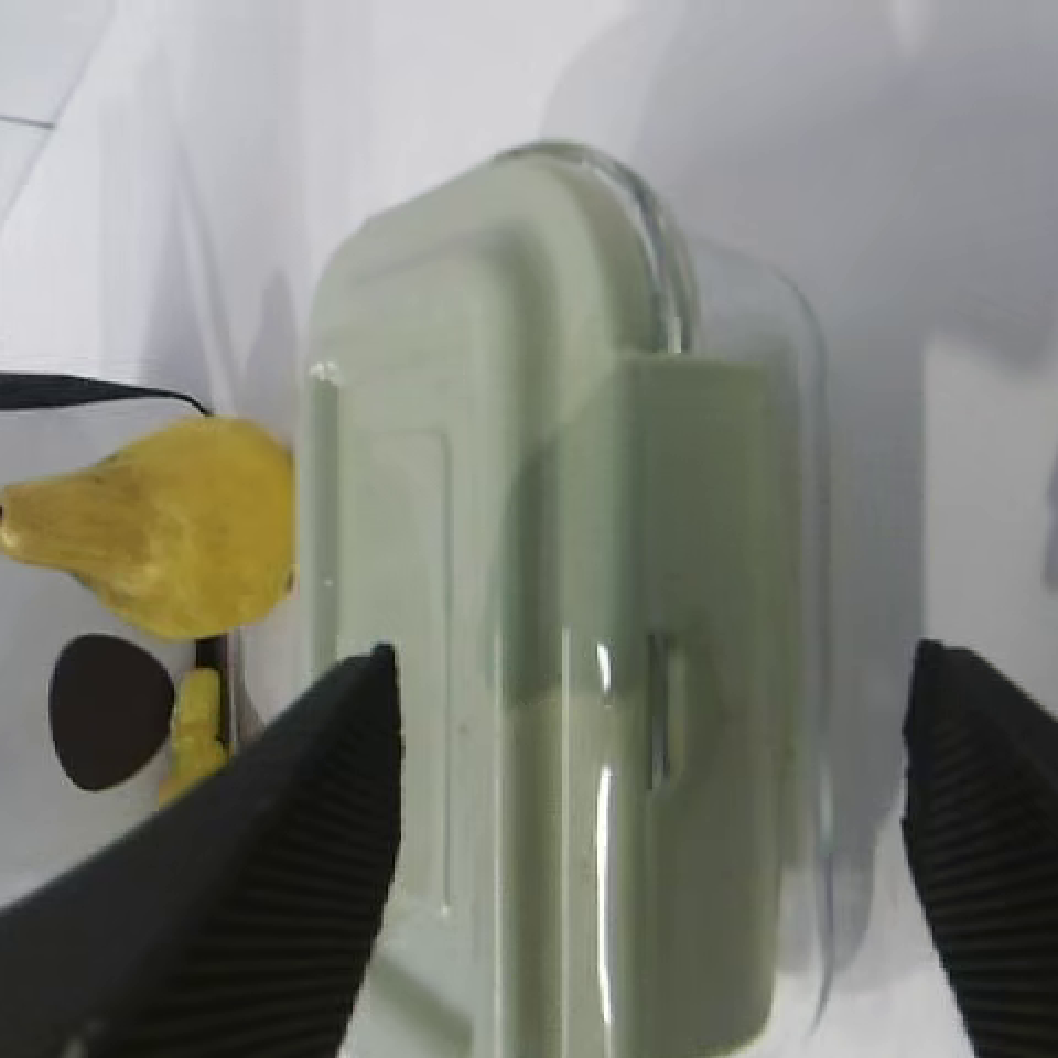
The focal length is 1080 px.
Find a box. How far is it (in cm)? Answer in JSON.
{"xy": [589, 664], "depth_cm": 13.1}
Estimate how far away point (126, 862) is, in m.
0.077
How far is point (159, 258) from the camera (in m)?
0.490
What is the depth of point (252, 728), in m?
0.392
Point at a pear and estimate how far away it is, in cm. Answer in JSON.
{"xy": [157, 532], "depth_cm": 31.7}
